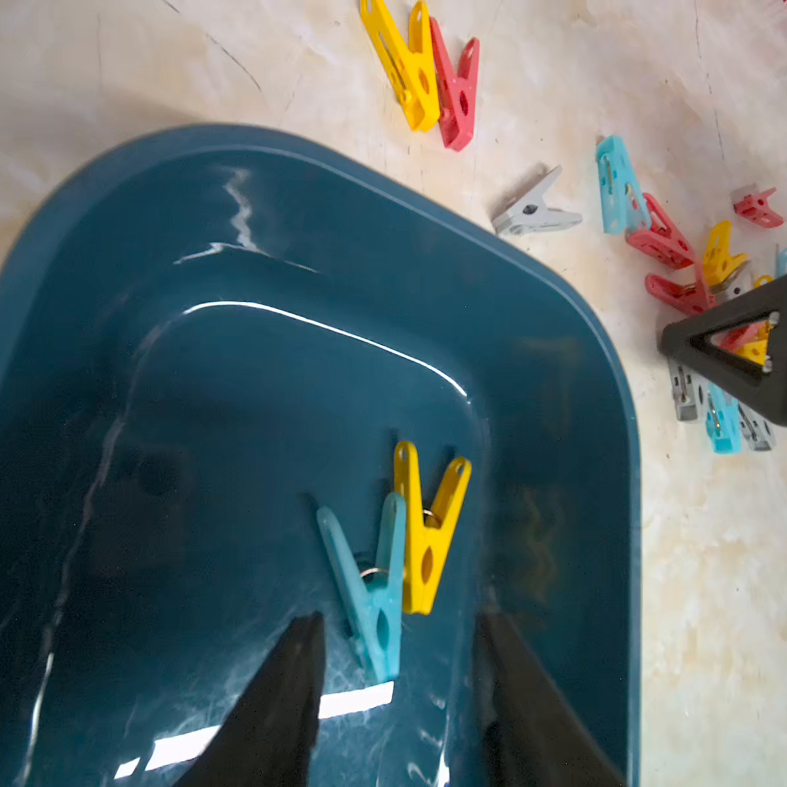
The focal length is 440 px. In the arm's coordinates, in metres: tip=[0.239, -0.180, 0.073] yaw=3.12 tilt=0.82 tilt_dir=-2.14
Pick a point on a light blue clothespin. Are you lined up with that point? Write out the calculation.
Light blue clothespin: pixel (368, 593)
Going straight down, the gripper lands at: (307, 586)
Offset right in the image ≈ 0.017 m
Offset up in the image ≈ -0.002 m
Image right, in the arm's axes = (cos(yaw), sin(yaw)) = (cos(3.12), sin(3.12)) = (-1.000, 0.022)
Image up, in the arm's axes = (-sin(yaw), cos(yaw)) = (-0.022, -1.000)
Move = offset right × image right + offset up × image up = 0.017 × (-1.000, 0.022) + (-0.002) × (-0.022, -1.000) = (-0.017, 0.002) m
Target = tip + move = (0.239, -0.180) + (-0.017, 0.002) = (0.222, -0.178) m
Distance to move = √((-0.017)² + 0.002²) = 0.017 m
Lined up (within 0.02 m)? 0.017 < 0.02, so yes
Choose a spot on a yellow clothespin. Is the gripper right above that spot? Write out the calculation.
Yellow clothespin: pixel (431, 531)
Going straight down, the gripper lands at: (307, 586)
Offset right in the image ≈ 0.042 m
Offset up in the image ≈ 0.015 m
Image right, in the arm's axes = (cos(yaw), sin(yaw)) = (cos(3.12), sin(3.12)) = (-1.000, 0.022)
Image up, in the arm's axes = (-sin(yaw), cos(yaw)) = (-0.022, -1.000)
Move = offset right × image right + offset up × image up = 0.042 × (-1.000, 0.022) + 0.015 × (-0.022, -1.000) = (-0.042, -0.014) m
Target = tip + move = (0.239, -0.180) + (-0.042, -0.014) = (0.197, -0.194) m
Distance to move = √((-0.042)² + (-0.014)²) = 0.044 m
Lined up (within 0.02 m)? 0.044 ≥ 0.02, so no
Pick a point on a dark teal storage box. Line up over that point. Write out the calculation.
Dark teal storage box: pixel (168, 205)
Going straight down, the gripper lands at: (307, 586)
Offset right in the image ≈ -0.052 m
Offset up in the image ≈ 0.086 m
Image right, in the arm's axes = (cos(yaw), sin(yaw)) = (cos(3.12), sin(3.12)) = (-1.000, 0.022)
Image up, in the arm's axes = (-sin(yaw), cos(yaw)) = (-0.022, -1.000)
Move = offset right × image right + offset up × image up = -0.052 × (-1.000, 0.022) + 0.086 × (-0.022, -1.000) = (0.050, -0.087) m
Target = tip + move = (0.239, -0.180) + (0.050, -0.087) = (0.289, -0.267) m
Distance to move = √(0.050² + (-0.087)²) = 0.100 m
Lined up before moving (within 0.02 m)? 0.100 ≥ 0.02, so no
